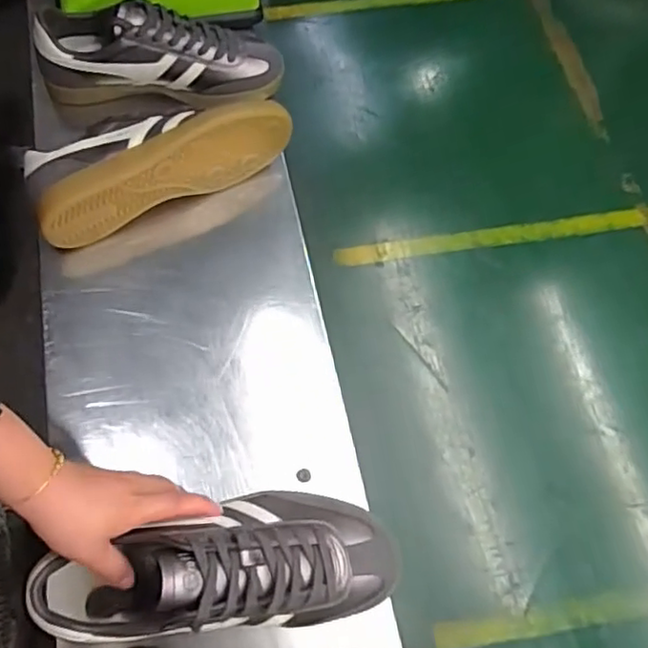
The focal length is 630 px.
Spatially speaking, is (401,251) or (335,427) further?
(401,251)

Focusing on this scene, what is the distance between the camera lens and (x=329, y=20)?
790 mm

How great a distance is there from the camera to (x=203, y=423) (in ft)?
1.847

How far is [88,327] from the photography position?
1.873ft

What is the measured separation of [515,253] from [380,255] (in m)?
0.143

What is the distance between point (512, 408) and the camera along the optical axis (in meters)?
0.665

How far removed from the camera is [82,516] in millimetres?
415

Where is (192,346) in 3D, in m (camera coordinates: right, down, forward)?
(-0.127, 0.020, 0.583)

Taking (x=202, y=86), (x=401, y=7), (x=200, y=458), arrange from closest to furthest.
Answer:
1. (x=200, y=458)
2. (x=202, y=86)
3. (x=401, y=7)

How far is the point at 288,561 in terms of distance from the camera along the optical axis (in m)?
0.477

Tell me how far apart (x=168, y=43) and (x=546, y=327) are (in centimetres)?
46.9

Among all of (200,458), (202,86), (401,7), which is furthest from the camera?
(401,7)

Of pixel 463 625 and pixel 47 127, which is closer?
pixel 463 625

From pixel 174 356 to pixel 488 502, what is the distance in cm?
30.7

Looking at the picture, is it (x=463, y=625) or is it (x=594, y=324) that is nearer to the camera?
(x=463, y=625)

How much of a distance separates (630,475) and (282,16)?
0.628 m

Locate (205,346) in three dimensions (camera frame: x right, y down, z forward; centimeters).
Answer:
(-11.5, 2.0, 58.5)

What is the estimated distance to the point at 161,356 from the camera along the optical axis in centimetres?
57.6

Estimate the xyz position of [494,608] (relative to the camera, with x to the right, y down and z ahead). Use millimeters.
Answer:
(134, 234, 585)

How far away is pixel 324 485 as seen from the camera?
57.0 centimetres

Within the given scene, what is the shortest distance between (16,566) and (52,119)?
0.477m

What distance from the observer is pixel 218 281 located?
0.607 meters

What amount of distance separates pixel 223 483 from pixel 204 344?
12.5 cm
